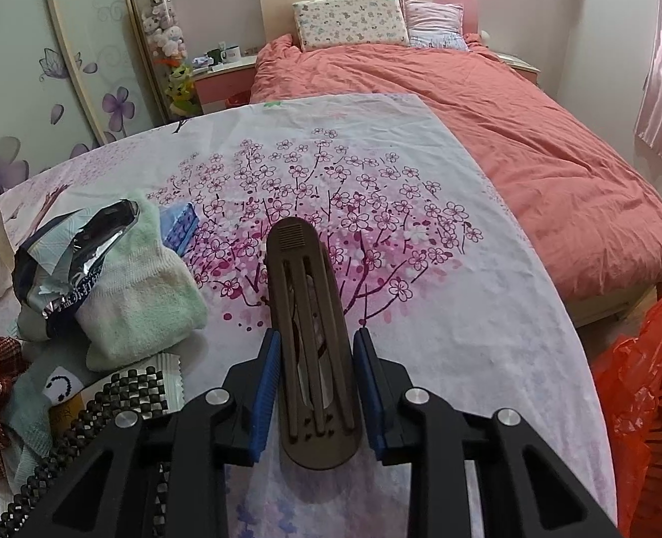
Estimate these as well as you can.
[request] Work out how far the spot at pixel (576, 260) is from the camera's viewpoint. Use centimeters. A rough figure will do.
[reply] 45 cm
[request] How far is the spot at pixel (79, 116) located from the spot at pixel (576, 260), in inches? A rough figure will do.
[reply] 76 in
